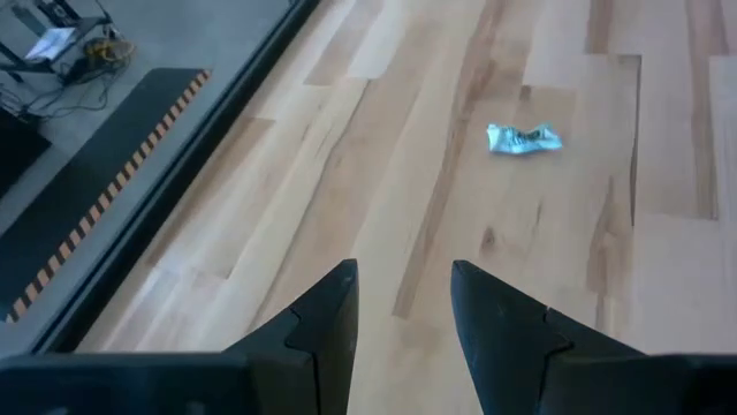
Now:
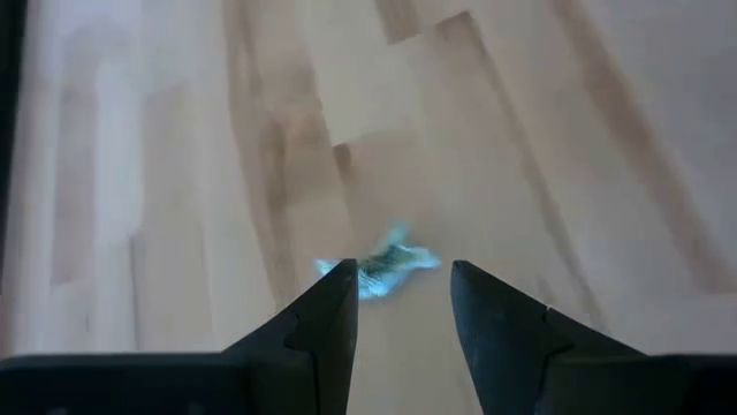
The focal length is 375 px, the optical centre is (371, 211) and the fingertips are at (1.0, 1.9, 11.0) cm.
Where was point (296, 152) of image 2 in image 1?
[498, 80]
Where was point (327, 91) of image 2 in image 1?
[535, 57]
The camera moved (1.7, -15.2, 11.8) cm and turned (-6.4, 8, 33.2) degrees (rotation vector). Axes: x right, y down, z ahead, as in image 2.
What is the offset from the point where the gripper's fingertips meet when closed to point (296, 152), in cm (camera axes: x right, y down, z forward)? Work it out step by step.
Match in image 1: (498, 80)
Lens distortion: small
With the camera's turn undone = (498, 80) rotated by (6.4, -8, -33.2) degrees = (344, 1)
Disparity in y = 1 - 152 = -151 px
Pixels from centre = 1 - 211 = -210 px
Depth = (focal length * move down - pixels from centre * move ahead) / disparity = (375 * (-15.2) - (-210) * 11.8) / (-151) = (-5700 - (-2478)) / (-151) = -3222 / (-151) = 21.3 cm
Right of the camera = (x - centre x) * depth / focal length = (296 - 371) * 21.3 / 375 = -4.3 cm
Down from the camera = (y - centre y) * depth / focal length = (152 - 211) * 21.3 / 375 = -3.4 cm
Offset = (right, down, depth) - fingertips = (-4.3, -3.4, 21.3) - (1.0, 1.9, 11.0) = (-5.3, -5.3, 10.3) cm
Between the fingers? no
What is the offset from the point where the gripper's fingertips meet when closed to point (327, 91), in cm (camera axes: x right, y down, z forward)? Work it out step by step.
Match in image 1: (535, 57)
Lens distortion: small
With the camera's turn undone = (535, 57) rotated by (6.4, -8, -33.2) degrees = (363, -40)
Disparity in y = -40 - 91 = -131 px
Pixels from centre = -40 - 211 = -251 px
Depth = (focal length * move down - pixels from centre * move ahead) / disparity = (375 * (-15.2) - (-251) * 11.8) / (-131) = (-5700 - (-2961.8)) / (-131) = -2738.2 / (-131) = 20.9 cm
Right of the camera = (x - centre x) * depth / focal length = (327 - 371) * 20.9 / 375 = -2.5 cm
Down from the camera = (y - centre y) * depth / focal length = (91 - 211) * 20.9 / 375 = -6.7 cm
Offset = (right, down, depth) - fingertips = (-2.5, -6.7, 20.9) - (1.0, 1.9, 11.0) = (-3.5, -8.6, 9.9) cm
Between the fingers? no
